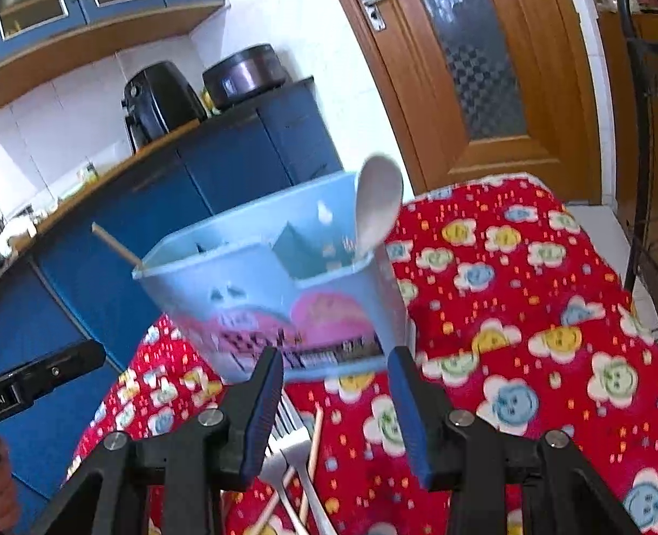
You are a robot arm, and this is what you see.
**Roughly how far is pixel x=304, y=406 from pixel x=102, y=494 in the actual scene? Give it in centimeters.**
19.9 cm

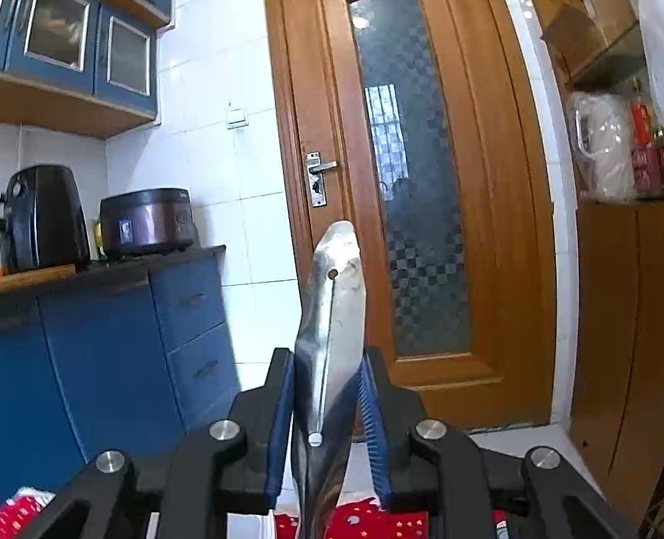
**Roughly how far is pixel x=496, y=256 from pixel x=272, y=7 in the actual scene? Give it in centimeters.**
119.4 cm

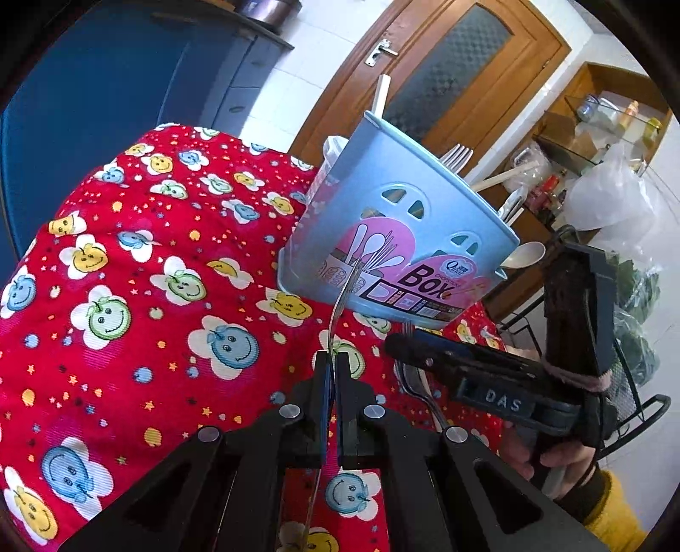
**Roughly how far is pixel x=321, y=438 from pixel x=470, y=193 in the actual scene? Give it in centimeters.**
15.3 cm

